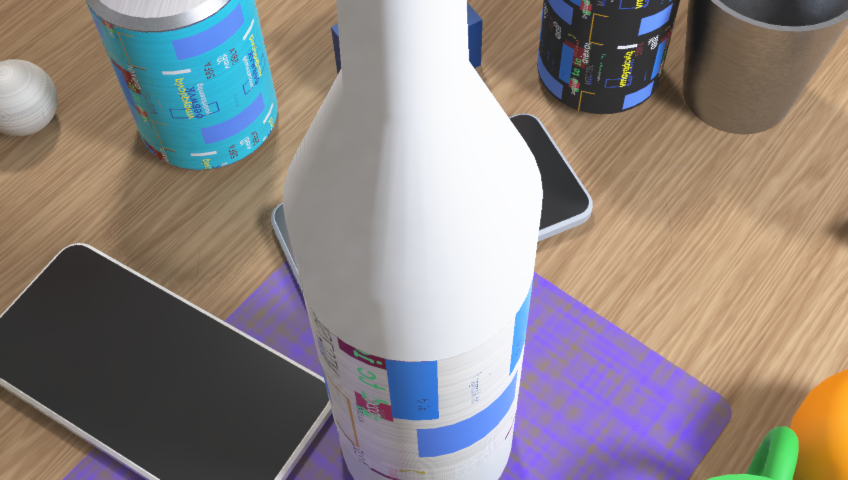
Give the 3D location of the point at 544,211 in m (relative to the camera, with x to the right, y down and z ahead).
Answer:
(0.059, -0.014, 0.514)

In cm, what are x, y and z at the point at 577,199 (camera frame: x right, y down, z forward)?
(7.6, -2.0, 51.8)

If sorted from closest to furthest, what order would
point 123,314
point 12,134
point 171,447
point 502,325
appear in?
point 502,325 < point 171,447 < point 123,314 < point 12,134

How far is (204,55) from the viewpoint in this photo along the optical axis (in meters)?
0.472

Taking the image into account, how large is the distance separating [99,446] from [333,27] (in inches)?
9.47

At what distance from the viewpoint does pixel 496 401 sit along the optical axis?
36.8 centimetres

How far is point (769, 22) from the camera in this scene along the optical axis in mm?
553

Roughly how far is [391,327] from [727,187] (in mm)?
288

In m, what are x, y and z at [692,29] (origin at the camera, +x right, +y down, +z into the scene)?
(0.131, -0.103, 0.511)

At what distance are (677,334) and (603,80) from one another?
13.4 centimetres

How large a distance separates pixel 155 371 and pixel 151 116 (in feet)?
0.410

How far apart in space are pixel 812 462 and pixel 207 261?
11.39 inches

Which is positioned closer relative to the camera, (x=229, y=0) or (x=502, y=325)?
(x=502, y=325)

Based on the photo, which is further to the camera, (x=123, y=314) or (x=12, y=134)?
(x=12, y=134)

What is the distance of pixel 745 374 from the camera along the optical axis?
47.5cm

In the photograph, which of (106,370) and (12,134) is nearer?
(106,370)

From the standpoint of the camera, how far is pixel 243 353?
1.563 ft

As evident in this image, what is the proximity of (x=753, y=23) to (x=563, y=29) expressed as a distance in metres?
0.091

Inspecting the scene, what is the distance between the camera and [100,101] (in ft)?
1.872

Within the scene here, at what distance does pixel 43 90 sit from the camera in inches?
21.17

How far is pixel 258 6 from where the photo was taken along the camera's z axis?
1.989 feet

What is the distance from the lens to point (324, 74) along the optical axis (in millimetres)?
577

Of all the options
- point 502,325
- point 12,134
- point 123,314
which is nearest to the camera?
point 502,325
